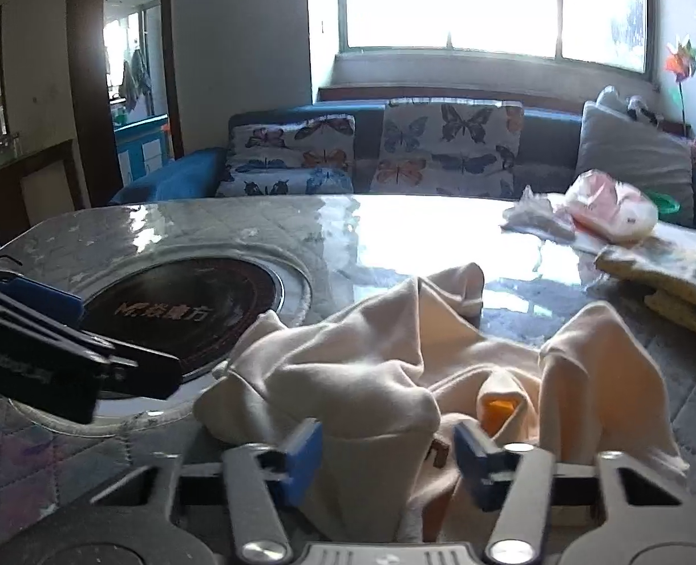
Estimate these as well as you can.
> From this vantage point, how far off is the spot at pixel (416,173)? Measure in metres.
about 1.75 m
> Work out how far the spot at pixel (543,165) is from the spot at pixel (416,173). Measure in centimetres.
about 58 cm
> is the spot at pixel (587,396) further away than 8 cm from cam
yes
